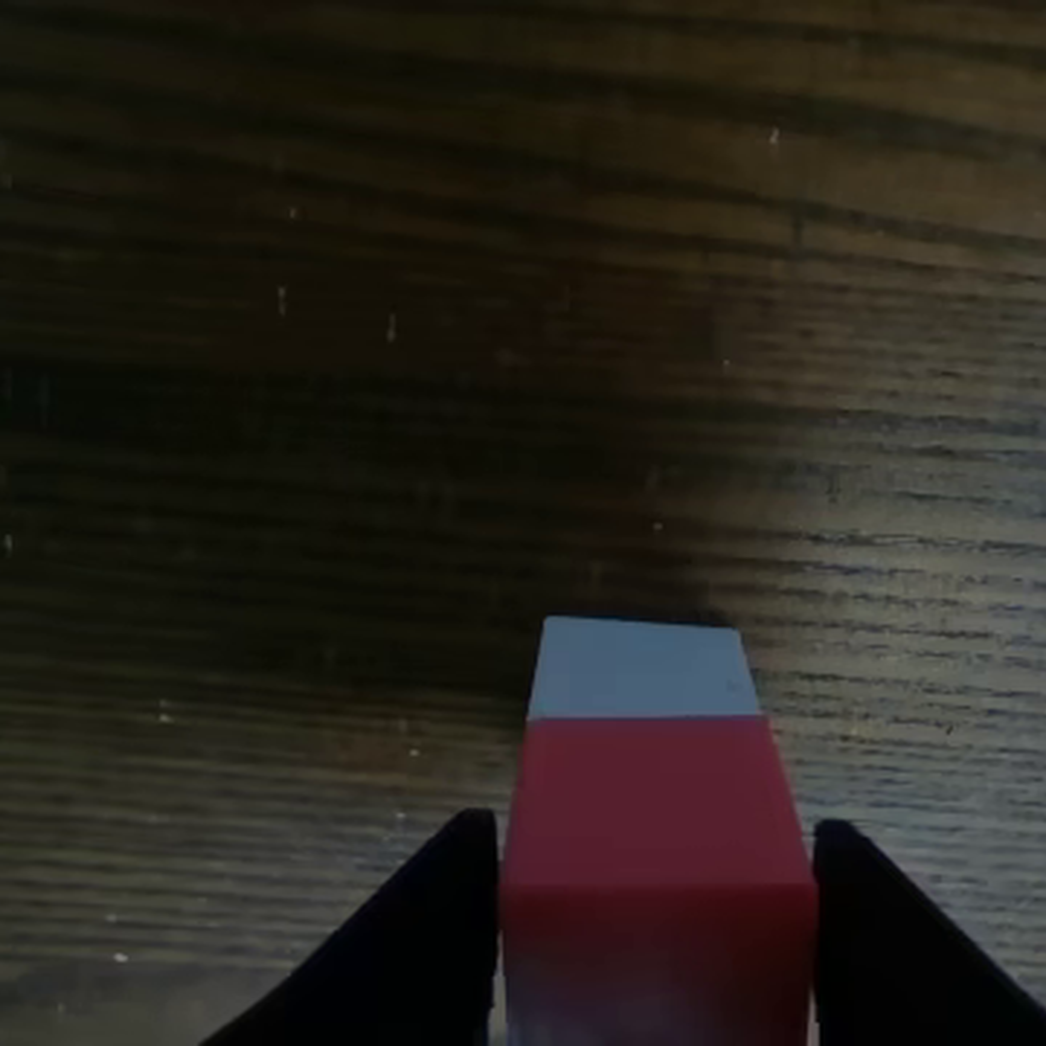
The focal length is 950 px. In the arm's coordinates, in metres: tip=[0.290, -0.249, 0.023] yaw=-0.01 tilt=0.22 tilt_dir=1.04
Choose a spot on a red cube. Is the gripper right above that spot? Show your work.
Red cube: at (640, 800)
Going straight down, the gripper lands at: (644, 873)
Offset right in the picture: about -0.001 m
Offset up in the picture: about 0.011 m
Picture right, in the arm's axes = (cos(yaw), sin(yaw)) = (cos(-0.01), sin(-0.01)) = (1.000, -0.010)
Picture up, in the arm's axes = (-sin(yaw), cos(yaw)) = (0.010, 1.000)
Move = offset right * picture right + offset up * picture up = -0.001 * (1.000, -0.010) + 0.011 * (0.010, 1.000) = (-0.001, 0.011) m
Goal = tip + move = (0.290, -0.249) + (-0.001, 0.011) = (0.289, -0.238) m
Distance to move = sqrt((-0.001)^2 + 0.011^2) = 0.011 m
Lined up (within 0.02 m)? 0.011 < 0.02, so yes
